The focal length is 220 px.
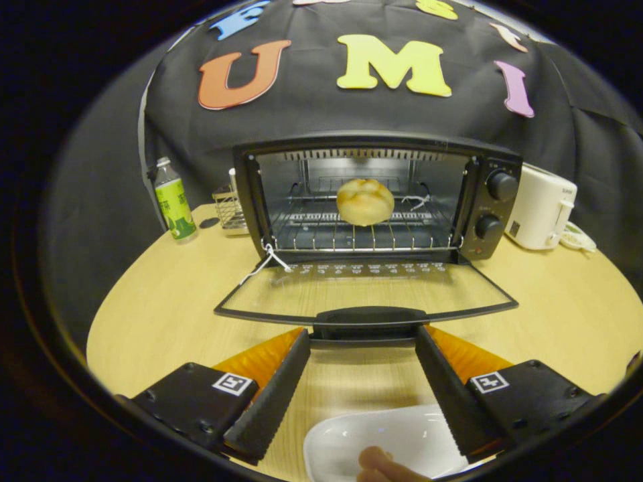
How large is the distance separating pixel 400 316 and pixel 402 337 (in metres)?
0.021

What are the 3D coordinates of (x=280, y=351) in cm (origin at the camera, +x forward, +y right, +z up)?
(11.1, -2.7, -7.2)

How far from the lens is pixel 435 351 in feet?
0.303

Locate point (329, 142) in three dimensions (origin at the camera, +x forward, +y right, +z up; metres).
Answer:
(0.188, 0.004, 0.106)

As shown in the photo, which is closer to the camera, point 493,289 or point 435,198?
point 493,289

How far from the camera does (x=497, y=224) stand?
0.196 metres

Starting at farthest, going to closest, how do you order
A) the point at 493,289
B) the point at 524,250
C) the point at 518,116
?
the point at 518,116 > the point at 524,250 > the point at 493,289

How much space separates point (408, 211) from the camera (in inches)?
13.16

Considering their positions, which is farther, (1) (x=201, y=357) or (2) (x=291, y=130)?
(2) (x=291, y=130)

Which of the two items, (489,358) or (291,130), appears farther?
(291,130)

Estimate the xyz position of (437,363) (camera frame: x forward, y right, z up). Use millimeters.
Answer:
(83, 56, -73)

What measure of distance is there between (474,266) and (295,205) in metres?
0.302

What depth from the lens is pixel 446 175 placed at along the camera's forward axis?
0.243m

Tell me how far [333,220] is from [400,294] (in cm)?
15.3

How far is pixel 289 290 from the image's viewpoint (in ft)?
0.860

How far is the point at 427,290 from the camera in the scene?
0.235 meters

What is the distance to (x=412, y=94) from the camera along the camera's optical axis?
44.8 cm

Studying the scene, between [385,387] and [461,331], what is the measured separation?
0.105 m

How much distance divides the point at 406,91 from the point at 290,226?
0.552 m

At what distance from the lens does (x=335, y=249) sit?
25.7 cm

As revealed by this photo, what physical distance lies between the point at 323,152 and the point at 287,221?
0.473 ft

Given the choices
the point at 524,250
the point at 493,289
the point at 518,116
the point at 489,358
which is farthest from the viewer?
the point at 518,116

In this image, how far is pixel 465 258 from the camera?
24.0cm
